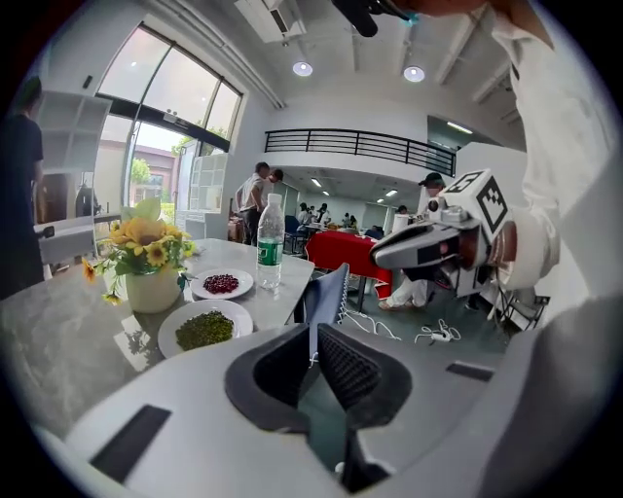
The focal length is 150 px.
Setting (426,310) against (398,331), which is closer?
(398,331)

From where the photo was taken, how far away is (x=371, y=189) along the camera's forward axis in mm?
4899

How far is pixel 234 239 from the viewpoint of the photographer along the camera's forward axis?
3357 millimetres

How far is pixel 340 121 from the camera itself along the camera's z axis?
350.8 centimetres

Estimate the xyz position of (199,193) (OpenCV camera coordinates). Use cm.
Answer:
(-241.0, -118.8, 252.5)

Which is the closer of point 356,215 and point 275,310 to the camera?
point 275,310

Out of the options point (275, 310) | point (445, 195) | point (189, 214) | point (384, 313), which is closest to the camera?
point (445, 195)

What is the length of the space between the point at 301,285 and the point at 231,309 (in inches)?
8.00

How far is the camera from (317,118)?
3.632m

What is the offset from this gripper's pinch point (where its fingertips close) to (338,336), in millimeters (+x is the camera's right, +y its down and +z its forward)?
(8, 2, -24)

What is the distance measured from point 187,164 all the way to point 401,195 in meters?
6.486

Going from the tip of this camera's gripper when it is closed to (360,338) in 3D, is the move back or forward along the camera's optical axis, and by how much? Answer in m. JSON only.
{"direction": "back", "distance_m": 0.032}

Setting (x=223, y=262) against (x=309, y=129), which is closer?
(x=223, y=262)

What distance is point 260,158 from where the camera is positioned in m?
4.266

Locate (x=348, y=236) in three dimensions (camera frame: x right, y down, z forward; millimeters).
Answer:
(357, -129, 1493)

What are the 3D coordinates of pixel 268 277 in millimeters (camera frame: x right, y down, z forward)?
(-112, 71, 352)

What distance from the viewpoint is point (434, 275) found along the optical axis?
155 millimetres

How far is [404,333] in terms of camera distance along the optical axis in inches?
46.50

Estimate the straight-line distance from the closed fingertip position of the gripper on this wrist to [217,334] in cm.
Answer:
18.8

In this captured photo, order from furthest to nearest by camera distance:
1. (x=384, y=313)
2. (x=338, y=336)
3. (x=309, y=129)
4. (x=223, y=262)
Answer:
1. (x=309, y=129)
2. (x=384, y=313)
3. (x=223, y=262)
4. (x=338, y=336)

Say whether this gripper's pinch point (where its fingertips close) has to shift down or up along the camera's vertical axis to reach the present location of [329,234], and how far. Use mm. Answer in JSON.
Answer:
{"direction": "up", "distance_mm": 193}

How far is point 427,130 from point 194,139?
6.396 meters

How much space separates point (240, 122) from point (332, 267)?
464.5 centimetres

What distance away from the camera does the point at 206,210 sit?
8.131ft

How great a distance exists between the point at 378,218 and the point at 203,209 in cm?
572.7

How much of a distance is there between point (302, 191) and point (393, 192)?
11.907 feet

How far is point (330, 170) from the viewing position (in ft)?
13.376
